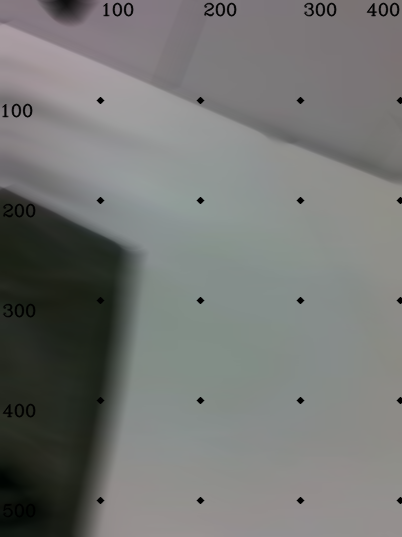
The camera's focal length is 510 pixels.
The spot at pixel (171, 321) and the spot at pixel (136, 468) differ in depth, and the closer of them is the spot at pixel (136, 468).
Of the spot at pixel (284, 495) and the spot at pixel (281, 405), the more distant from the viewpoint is the spot at pixel (281, 405).
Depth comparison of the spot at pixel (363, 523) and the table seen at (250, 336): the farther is the table seen at (250, 336).
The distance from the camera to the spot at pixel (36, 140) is 0.514 m.
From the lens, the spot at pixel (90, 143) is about 0.558 m away.
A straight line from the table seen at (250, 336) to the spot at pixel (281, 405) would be 0.066 m long.
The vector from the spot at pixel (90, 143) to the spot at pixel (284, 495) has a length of 0.413 m.
